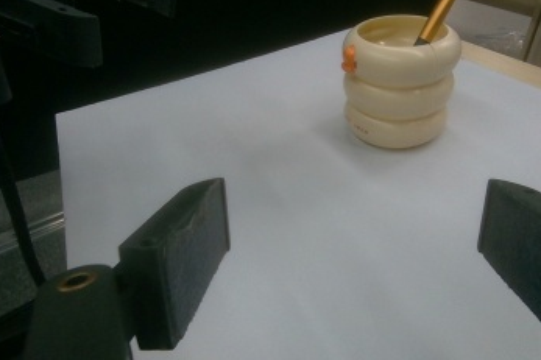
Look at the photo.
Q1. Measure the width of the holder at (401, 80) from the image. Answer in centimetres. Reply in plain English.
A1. A grasp on the holder at (401, 80) requires a jaw opening of about 9.7 cm.

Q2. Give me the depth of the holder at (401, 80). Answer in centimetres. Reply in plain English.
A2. The holder at (401, 80) appears at a camera distance of 27.6 cm.

